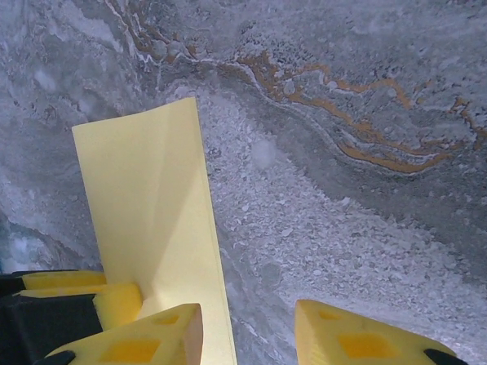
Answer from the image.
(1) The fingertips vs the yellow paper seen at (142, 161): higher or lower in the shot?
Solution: lower
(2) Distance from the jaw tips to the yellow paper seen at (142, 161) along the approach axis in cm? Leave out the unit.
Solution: 10.6
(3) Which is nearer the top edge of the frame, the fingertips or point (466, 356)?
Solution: the fingertips
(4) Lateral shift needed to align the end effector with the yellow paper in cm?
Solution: left: 6.1
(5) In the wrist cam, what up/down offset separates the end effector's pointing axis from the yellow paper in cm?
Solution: up: 1.2
